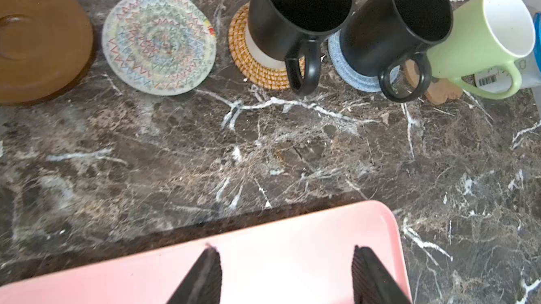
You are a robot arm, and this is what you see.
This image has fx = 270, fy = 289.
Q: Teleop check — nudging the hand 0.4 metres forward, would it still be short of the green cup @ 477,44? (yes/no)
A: No
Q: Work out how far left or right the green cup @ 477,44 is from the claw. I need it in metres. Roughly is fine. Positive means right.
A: 0.22
